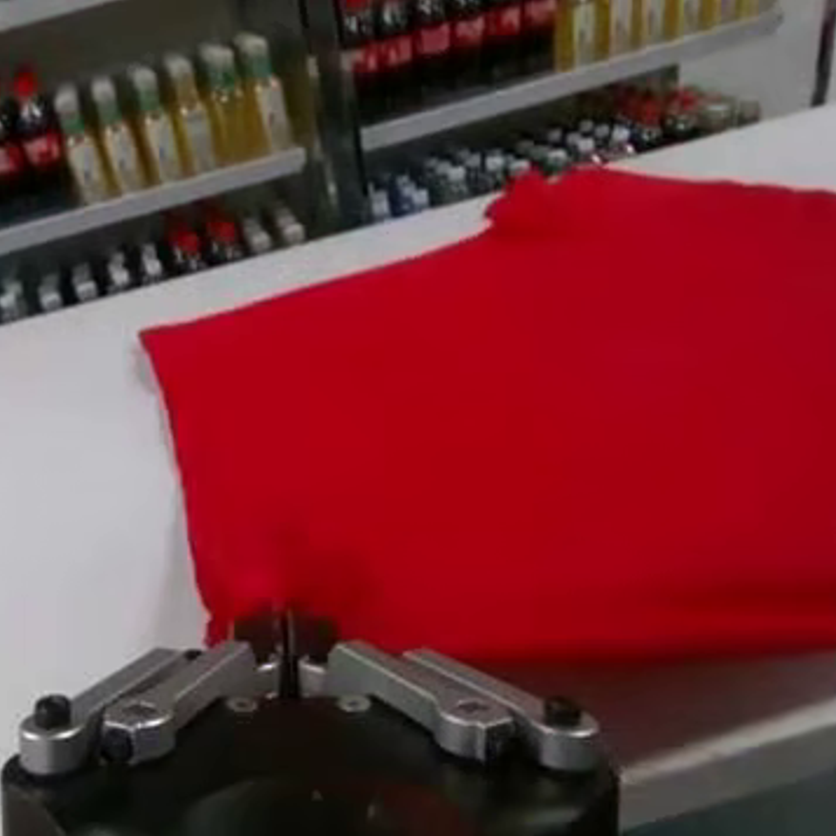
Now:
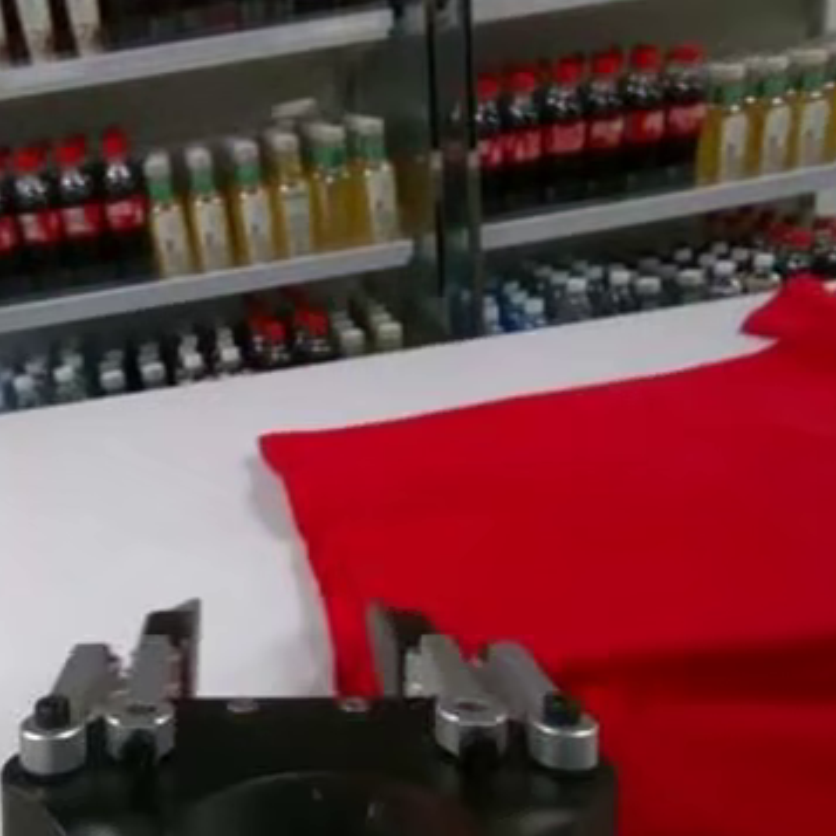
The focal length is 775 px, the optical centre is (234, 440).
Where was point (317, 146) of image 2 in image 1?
[209, 68]
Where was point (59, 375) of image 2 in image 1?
[3, 303]
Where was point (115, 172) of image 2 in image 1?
[28, 111]
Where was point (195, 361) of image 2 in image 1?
[123, 277]
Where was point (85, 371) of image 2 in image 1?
[25, 296]
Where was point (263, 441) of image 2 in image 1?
[142, 336]
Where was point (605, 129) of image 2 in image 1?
[467, 28]
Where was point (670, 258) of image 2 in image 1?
[543, 139]
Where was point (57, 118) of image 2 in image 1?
out of view
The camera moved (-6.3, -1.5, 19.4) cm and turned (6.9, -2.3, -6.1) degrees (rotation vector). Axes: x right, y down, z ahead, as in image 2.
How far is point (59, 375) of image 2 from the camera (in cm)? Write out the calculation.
Same point in image 1: (3, 303)
Lens distortion: small
With the camera's turn undone = (3, 303) rotated by (-6.9, 2.3, 6.1) degrees = (50, 377)
Parallax in x = 50 − 59 = -9 px, too small to triangulate
Estimated depth ≈ 136.9 cm
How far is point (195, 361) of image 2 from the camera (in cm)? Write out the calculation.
Same point in image 1: (123, 277)
Lens distortion: small
With the camera's turn undone = (123, 277) rotated by (-6.9, 2.3, 6.1) degrees = (169, 364)
Parallax in x = 169 − 195 = -26 px
Pixels from centre = 169 − 234 = -65 px
Depth = (focal length × move right − pixels from centre × move ahead) / parallax = (775 × (-6.3) − (-65) × 19.4) / (-26) = (-4882.5 − (-1261)) / (-26) = -3621.5 / (-26) = 139.3 cm
